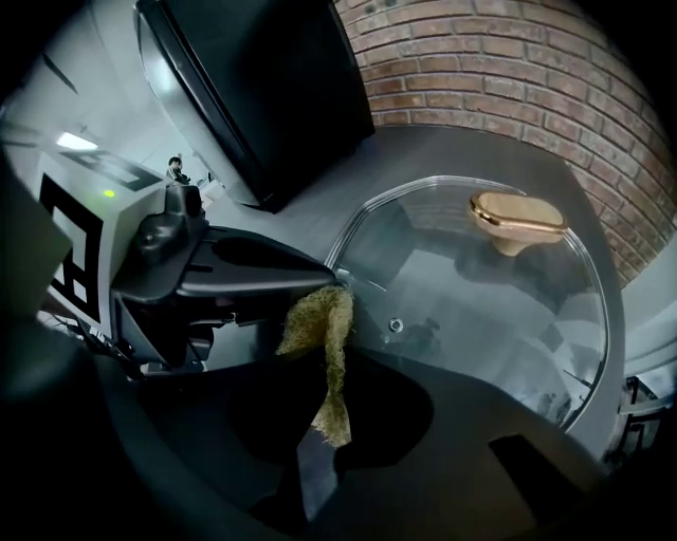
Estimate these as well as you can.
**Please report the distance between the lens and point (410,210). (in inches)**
6.7

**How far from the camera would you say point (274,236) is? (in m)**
0.249

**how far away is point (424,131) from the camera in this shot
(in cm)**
29.4

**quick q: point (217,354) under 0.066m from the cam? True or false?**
false

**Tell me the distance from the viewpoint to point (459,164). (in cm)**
18.7

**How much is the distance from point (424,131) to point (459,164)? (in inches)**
8.1

